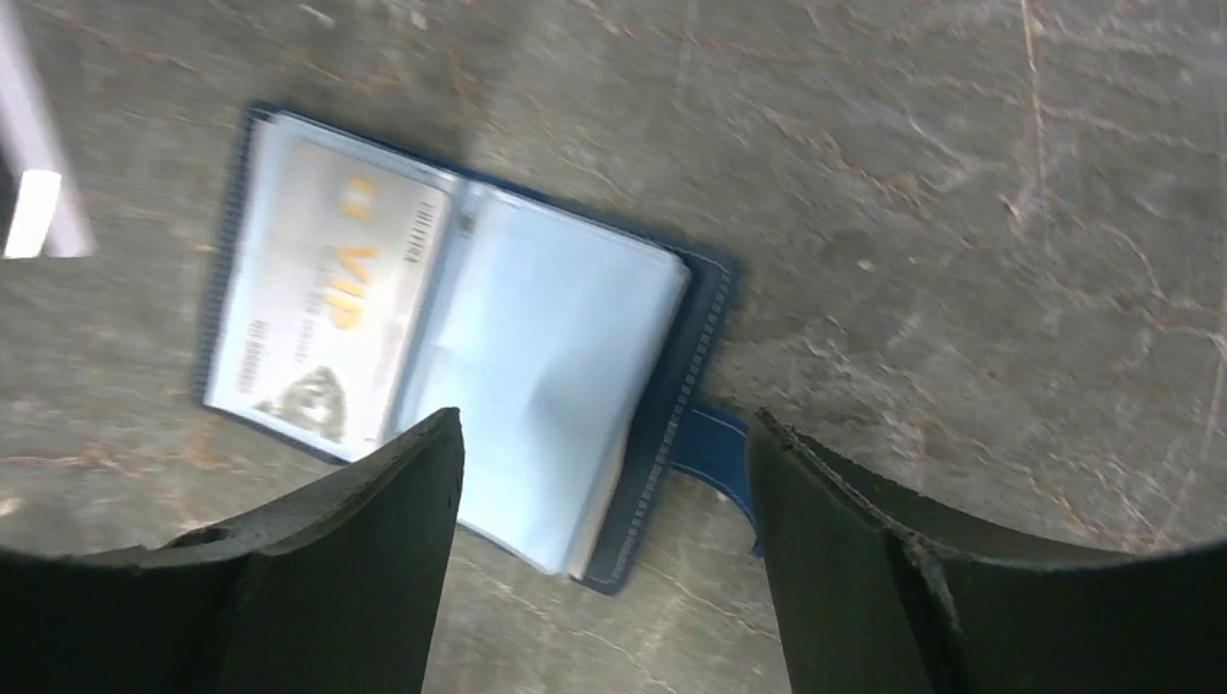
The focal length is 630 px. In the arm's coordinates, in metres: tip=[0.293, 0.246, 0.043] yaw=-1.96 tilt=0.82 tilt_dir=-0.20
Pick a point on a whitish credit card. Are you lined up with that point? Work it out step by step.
Whitish credit card: pixel (339, 242)
Going straight down, the gripper lands at: (621, 403)
Offset right in the picture ~ -0.086 m
Offset up in the picture ~ 0.046 m
Picture right, in the arm's axes = (cos(yaw), sin(yaw)) = (cos(-1.96), sin(-1.96)) = (-0.379, -0.925)
Picture up, in the arm's axes = (-sin(yaw), cos(yaw)) = (0.925, -0.379)
Move = offset right * picture right + offset up * picture up = -0.086 * (-0.379, -0.925) + 0.046 * (0.925, -0.379) = (0.075, 0.062) m
Goal = tip + move = (0.293, 0.246) + (0.075, 0.062) = (0.368, 0.308) m
Length of the move = sqrt(0.075**2 + 0.062**2) = 0.097 m
Lined up (within 0.02 m)? 0.097 >= 0.02, so no
